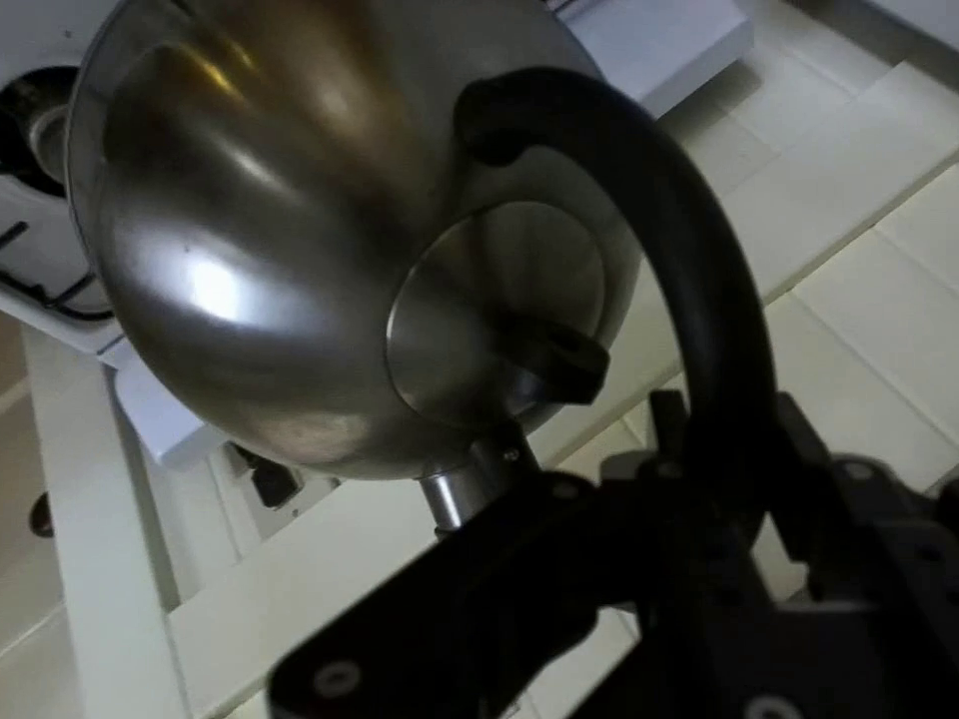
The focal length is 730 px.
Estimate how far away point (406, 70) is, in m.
0.194
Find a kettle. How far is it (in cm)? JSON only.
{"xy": [363, 166], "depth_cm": 18.8}
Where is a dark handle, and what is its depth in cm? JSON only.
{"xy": [540, 106], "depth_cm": 15.4}
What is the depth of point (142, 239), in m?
0.201
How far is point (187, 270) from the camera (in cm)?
20.0
